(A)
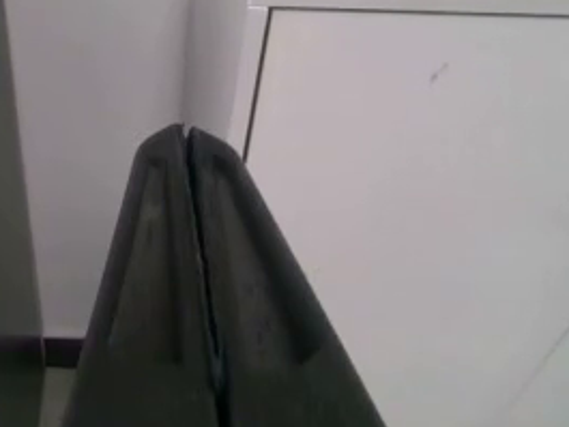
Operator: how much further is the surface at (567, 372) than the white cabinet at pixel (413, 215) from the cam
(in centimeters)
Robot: 13.7 cm.
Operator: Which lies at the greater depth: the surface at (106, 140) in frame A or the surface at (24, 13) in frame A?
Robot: The surface at (106, 140) in frame A.
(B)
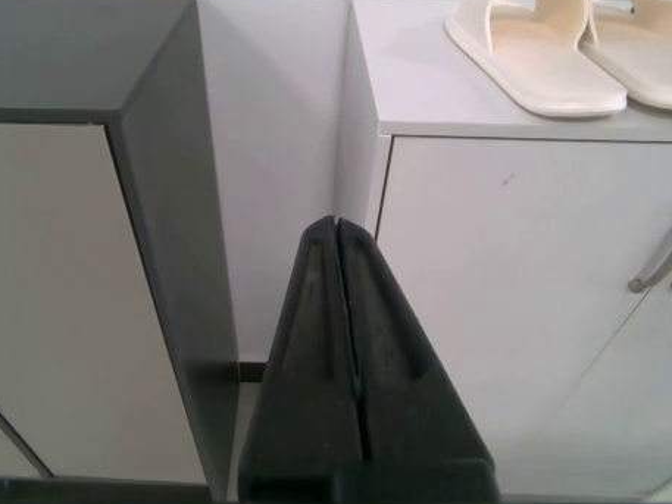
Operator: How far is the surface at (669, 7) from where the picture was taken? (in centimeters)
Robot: 34.9 cm.
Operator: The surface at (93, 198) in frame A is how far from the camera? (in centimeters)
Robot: 63.3 cm.
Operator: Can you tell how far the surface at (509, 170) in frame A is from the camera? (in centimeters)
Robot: 35.6 cm.
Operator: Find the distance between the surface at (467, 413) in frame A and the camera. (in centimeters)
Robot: 53.6 cm.
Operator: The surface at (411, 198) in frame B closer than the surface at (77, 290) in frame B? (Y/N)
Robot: Y.
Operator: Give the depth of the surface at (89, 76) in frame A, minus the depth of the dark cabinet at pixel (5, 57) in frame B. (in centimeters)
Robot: 23.1 cm.
